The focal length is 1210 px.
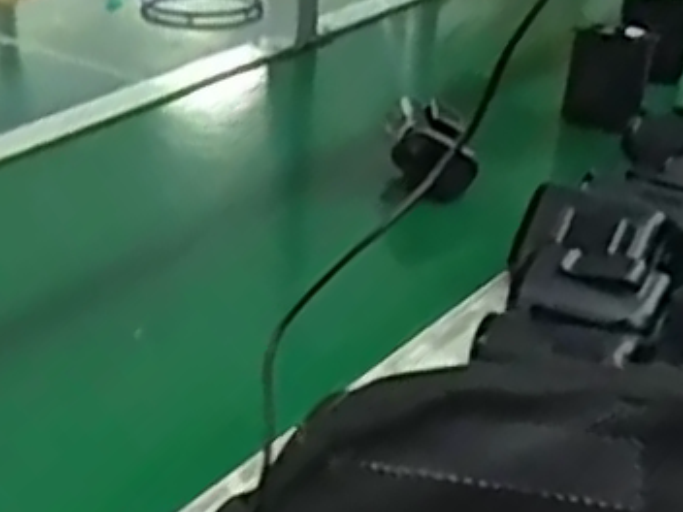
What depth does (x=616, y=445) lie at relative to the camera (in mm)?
511

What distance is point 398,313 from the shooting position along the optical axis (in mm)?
935

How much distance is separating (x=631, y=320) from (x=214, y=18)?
76.3 centimetres

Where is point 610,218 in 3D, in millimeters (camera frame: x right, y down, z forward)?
(168, -23, 784)

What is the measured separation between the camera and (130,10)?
1.35 meters

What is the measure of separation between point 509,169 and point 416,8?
1.924ft

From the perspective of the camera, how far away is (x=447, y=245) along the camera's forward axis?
91.1 cm

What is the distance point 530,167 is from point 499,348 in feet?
1.88

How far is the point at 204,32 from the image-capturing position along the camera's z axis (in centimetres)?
133.9

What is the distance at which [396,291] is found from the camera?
923mm

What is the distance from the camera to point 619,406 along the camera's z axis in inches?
19.97

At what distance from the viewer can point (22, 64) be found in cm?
139.6

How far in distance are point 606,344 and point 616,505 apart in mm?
135

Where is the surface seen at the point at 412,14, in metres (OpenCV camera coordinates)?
(0.096, -0.336, 1.734)

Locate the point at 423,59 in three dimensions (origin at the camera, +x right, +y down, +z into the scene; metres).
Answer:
(0.115, -0.279, 1.765)

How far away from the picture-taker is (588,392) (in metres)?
0.51

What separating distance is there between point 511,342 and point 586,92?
1.606 ft

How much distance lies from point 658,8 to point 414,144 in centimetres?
38.2
